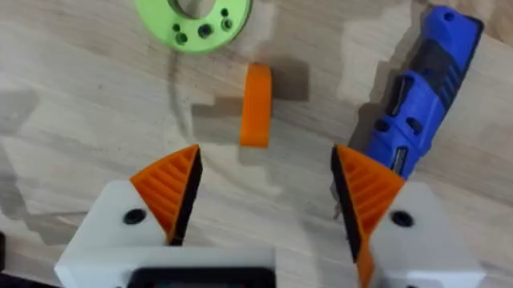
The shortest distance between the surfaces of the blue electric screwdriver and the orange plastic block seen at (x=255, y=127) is 10.0 centimetres.
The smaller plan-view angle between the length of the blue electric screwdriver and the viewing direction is 16°.
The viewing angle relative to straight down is 25°.
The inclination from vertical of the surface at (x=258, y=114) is 44°.
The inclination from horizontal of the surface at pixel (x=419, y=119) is 9°.
